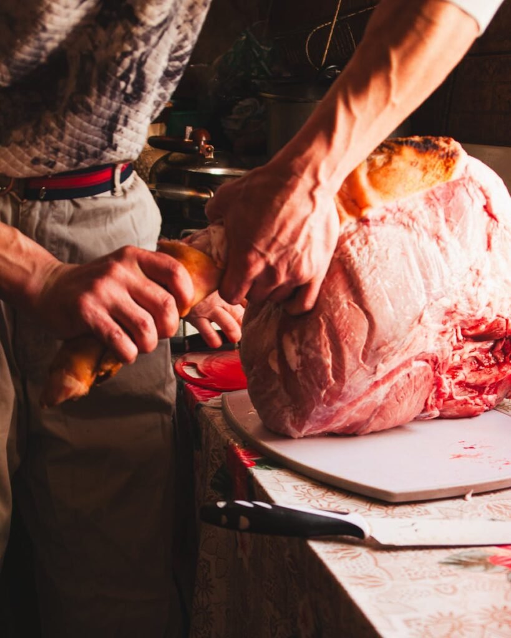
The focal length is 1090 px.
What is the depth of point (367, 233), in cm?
91.4
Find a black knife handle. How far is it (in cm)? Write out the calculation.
Pixel: (281, 520)
Endpoints: (199, 512), (369, 529)
Size in the image = √((369 - 199)² + (529 - 512)²) = 171 px
Actual size ≈ 12.5 cm
Depth = focal length × actual size / size in the image = 1090 × 12.5 / 171 = 79.7 cm
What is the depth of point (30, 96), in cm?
93.0
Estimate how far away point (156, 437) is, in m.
1.101
